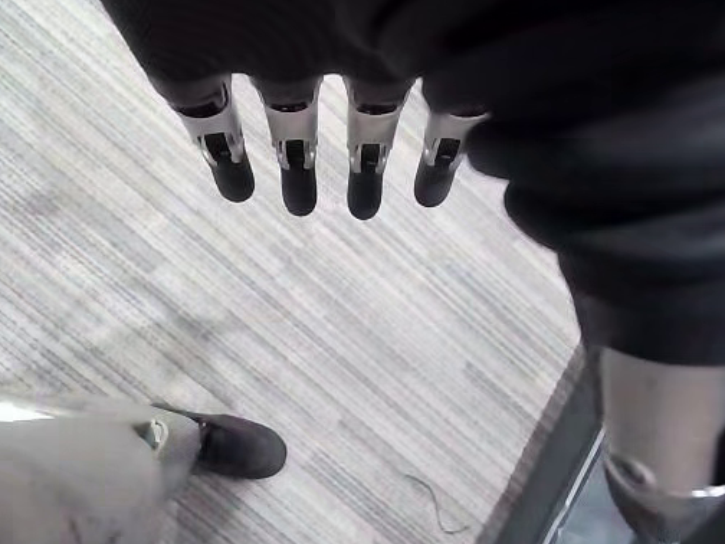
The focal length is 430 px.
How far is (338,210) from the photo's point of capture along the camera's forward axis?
0.62m

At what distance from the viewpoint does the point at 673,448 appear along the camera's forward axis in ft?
0.25

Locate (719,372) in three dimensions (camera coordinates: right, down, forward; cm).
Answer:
(5.3, 1.5, 6.6)

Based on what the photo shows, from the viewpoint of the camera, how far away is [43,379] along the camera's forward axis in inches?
18.40

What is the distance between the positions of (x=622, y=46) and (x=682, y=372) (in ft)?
0.16

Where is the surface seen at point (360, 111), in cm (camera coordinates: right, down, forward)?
(-0.1, -4.8, 13.7)

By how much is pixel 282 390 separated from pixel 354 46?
0.50 metres

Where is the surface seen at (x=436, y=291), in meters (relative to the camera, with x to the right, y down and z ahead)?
(0.106, 0.028, 0.630)

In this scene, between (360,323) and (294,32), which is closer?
(294,32)

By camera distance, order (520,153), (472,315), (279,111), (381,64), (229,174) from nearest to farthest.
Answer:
1. (520,153)
2. (381,64)
3. (279,111)
4. (229,174)
5. (472,315)

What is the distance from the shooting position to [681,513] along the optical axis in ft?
0.26

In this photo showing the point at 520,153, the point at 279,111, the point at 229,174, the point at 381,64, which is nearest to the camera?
the point at 520,153

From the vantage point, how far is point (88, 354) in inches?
19.11

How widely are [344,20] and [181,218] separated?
1.754 feet

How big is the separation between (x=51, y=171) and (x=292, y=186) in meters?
0.50

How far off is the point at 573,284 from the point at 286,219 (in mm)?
543

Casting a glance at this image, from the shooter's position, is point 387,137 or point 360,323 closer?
point 387,137

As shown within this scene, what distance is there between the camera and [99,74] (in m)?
0.57

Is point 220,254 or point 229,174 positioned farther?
point 220,254

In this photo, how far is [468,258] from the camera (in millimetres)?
660

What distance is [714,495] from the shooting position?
0.08m

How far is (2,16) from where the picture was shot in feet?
1.83

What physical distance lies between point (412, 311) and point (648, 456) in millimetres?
535
